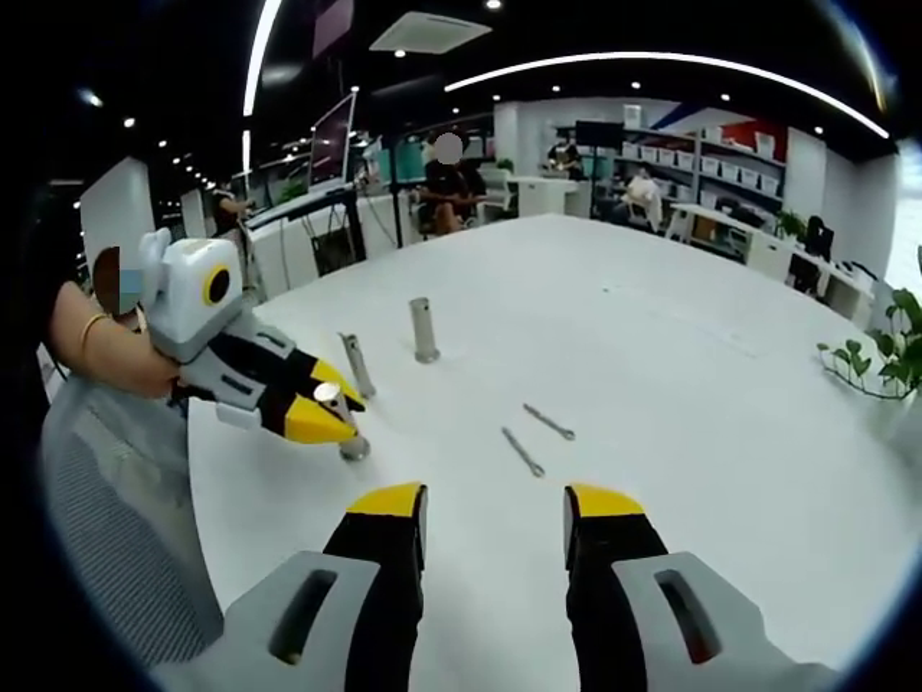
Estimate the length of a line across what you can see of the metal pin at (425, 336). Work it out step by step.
True size ≈ 6.6 cm
Endpoints: (421, 297), (428, 362)
Size in the image = √((428 - 421)² + (362 - 297)²) = 65 px
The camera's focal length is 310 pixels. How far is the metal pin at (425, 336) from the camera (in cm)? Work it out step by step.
Distance = focal length × true size / size in the image = 310 × 6.6 / 65 = 31.5 cm
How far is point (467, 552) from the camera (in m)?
0.153
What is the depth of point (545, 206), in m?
3.191
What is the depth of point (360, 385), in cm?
26.1
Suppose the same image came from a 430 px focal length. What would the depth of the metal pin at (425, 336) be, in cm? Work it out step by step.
Distance = focal length × true size / size in the image = 430 × 6.6 / 65 = 43.7 cm
